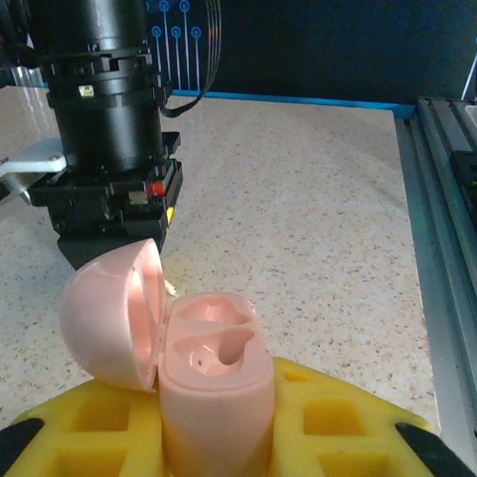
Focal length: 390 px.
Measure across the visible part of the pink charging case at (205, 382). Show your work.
Real size ≈ 4.4 cm
Edge pixels: (100, 257), (268, 456)
Size in the image = sqrt((268 - 100)^2 + (456 - 257)^2) = 260 px
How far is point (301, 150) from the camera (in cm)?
46.2
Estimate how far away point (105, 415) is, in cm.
6.7
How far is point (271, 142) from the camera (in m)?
0.484
